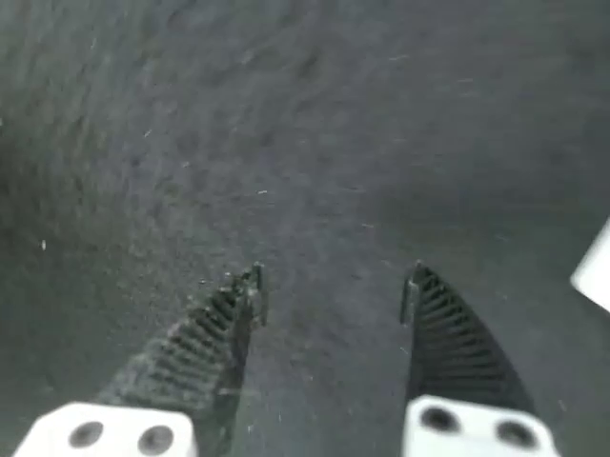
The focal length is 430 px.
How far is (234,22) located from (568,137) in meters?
0.137

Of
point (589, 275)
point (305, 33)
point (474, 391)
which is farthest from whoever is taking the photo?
point (589, 275)

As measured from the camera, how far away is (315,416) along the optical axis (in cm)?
21.1

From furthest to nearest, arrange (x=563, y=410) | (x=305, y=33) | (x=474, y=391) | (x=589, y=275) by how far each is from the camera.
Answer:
(x=563, y=410), (x=589, y=275), (x=305, y=33), (x=474, y=391)

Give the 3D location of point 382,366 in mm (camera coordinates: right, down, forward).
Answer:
(39, 67, 202)

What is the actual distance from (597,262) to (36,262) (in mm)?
243

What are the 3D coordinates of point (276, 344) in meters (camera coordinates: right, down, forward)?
(-0.010, 0.056, 0.199)

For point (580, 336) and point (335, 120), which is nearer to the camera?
point (335, 120)

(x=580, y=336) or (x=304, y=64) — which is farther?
(x=580, y=336)

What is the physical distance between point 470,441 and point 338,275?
0.389 feet

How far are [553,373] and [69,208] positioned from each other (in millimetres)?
230

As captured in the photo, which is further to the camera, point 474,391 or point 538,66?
point 538,66

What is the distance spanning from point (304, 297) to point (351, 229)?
37mm

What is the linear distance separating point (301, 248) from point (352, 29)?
0.290ft

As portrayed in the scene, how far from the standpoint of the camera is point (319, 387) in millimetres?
206

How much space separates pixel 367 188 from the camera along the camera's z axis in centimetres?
17.8

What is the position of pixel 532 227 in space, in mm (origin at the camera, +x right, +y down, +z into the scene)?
(98, 2, 183)

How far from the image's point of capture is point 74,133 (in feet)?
0.566

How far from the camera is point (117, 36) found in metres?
0.162

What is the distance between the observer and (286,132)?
0.172 meters

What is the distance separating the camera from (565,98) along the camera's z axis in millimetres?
168

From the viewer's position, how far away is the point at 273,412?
210mm

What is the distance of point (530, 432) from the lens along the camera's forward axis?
74mm
